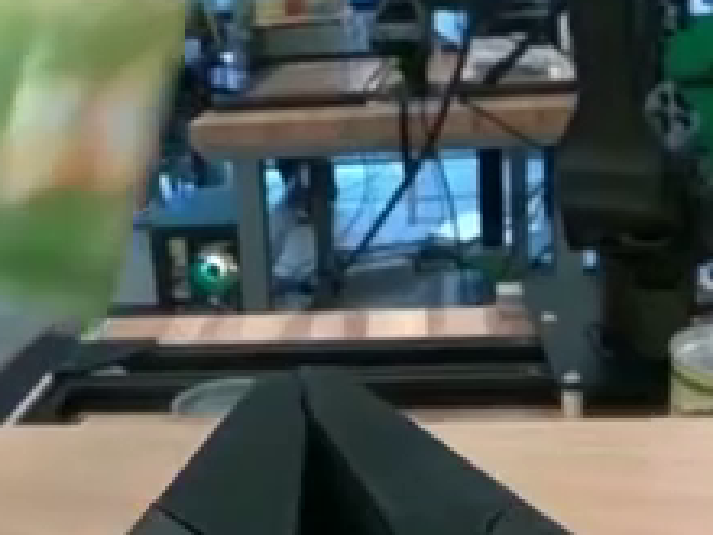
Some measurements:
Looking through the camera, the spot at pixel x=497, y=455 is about 0.273 m away.
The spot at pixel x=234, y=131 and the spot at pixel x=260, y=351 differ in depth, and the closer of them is the spot at pixel x=260, y=351.
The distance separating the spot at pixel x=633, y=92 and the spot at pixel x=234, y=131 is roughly 1.386 m.
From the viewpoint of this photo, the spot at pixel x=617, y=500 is 0.255 m away.
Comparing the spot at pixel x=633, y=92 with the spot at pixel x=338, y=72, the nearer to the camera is the spot at pixel x=633, y=92.
